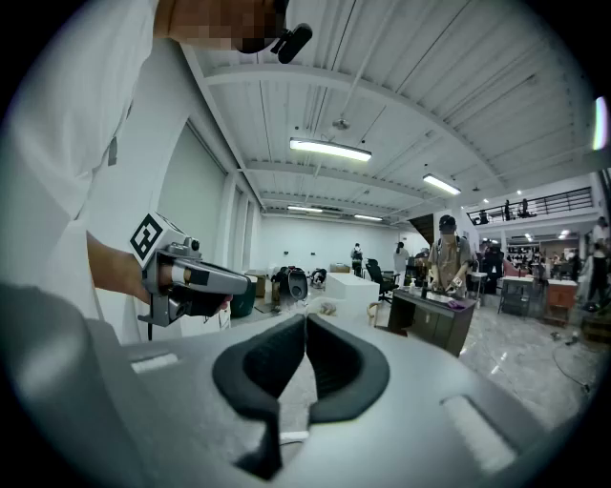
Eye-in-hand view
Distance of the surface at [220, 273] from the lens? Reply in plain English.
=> 0.17 m or so.
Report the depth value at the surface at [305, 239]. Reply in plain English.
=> Approximately 4.98 m.
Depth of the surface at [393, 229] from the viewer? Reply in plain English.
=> Maybe 5.26 m.
